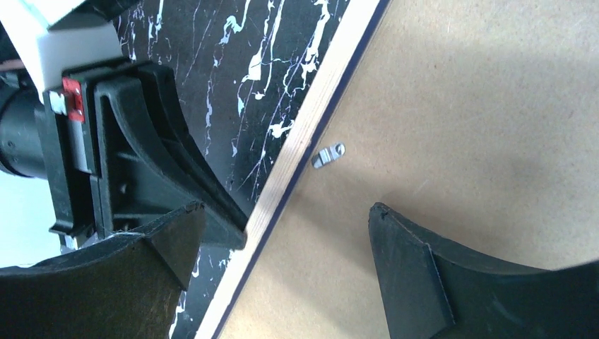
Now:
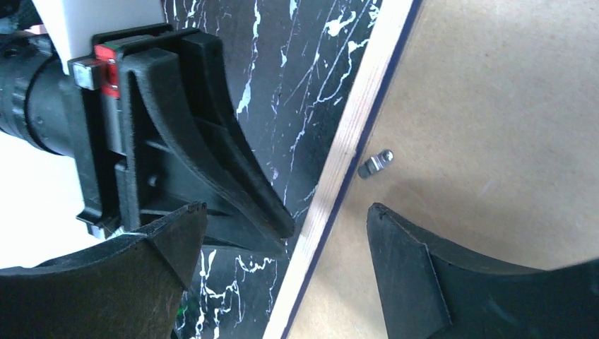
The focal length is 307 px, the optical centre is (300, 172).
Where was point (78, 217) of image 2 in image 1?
moved
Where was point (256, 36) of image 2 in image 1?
[208, 125]
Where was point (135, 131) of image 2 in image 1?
moved
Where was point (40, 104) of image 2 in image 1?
moved
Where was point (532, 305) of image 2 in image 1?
on the gripper
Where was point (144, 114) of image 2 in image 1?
moved
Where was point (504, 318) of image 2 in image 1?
on the gripper
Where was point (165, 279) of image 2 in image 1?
on the gripper
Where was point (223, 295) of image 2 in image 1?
out of view
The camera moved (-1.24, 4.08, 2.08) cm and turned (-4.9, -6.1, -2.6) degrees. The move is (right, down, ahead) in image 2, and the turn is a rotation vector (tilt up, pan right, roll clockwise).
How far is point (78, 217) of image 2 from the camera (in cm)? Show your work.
Same point in image 1: it moved, so can't triangulate
Estimated depth: about 14.5 cm
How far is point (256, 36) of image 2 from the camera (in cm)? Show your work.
Same point in image 1: (208, 125)
Lens distortion: small
Without the rotation = (208, 125) rotated by (4.9, 6.1, 2.6) degrees = (244, 96)
Parallax in y = 96 - 36 = 60 px
Pixels from centre = 96 - 172 = -76 px
Depth = (focal length * move down - pixels from centre * move ahead) / parallax = (307 * 4.08 - (-76) * 2.08) / 60 = (1252.56 - (-158.08)) / 60 = 1410.64 / 60 = 23.5 cm
